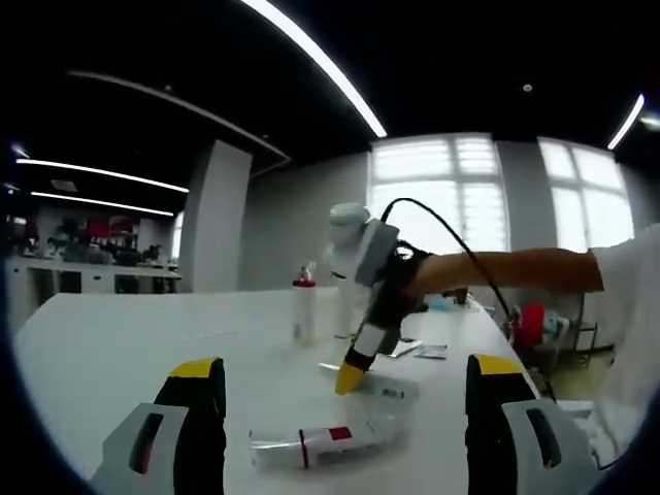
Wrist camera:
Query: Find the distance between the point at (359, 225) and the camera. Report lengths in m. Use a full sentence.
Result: The depth of the point at (359, 225) is 0.21 m.
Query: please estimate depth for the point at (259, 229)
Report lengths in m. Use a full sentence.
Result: From the look of it, the point at (259, 229) is 3.47 m from the camera.
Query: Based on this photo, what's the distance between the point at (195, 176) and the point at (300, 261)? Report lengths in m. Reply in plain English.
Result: Straight-line distance, the point at (195, 176) to the point at (300, 261): 2.03 m.
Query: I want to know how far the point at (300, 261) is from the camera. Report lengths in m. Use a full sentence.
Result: The range from the camera to the point at (300, 261) is 2.99 m.
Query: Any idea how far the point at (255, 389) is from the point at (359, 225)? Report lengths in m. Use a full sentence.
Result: The real-world distance between the point at (255, 389) and the point at (359, 225) is approximately 0.23 m.
